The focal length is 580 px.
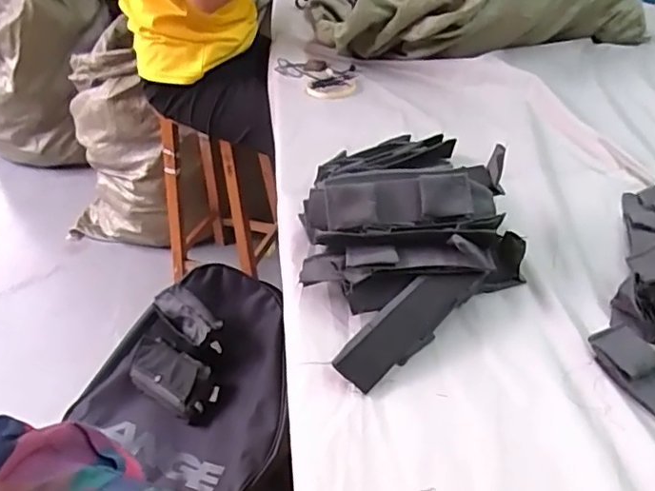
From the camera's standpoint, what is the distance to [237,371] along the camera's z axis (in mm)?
955

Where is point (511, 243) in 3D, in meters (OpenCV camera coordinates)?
(0.196, -0.002, 0.609)

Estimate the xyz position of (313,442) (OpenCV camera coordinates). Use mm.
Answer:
(-12, 168, 491)

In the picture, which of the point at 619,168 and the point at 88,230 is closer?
the point at 619,168

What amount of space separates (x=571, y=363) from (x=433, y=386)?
124 mm

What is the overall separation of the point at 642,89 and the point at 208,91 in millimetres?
889

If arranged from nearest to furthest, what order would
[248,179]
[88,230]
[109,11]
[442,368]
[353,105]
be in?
1. [442,368]
2. [353,105]
3. [248,179]
4. [88,230]
5. [109,11]

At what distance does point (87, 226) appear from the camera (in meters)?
2.03

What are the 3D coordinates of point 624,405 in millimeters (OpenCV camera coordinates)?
(249, 135, 477)

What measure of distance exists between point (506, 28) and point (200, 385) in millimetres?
876

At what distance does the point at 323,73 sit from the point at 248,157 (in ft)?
1.72

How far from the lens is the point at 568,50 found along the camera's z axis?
119.1cm

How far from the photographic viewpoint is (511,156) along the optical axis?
2.817ft

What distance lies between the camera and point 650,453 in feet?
1.46

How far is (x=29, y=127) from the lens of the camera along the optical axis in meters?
2.28

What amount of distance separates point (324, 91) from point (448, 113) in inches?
9.29

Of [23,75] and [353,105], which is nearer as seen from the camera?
[353,105]

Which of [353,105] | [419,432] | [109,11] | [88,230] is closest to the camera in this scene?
[419,432]

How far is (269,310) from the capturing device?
114.6 centimetres

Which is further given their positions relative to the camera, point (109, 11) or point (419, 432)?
point (109, 11)

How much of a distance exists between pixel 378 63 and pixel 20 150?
5.730ft

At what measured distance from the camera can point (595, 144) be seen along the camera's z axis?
842 mm

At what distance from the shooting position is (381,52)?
1.14 metres
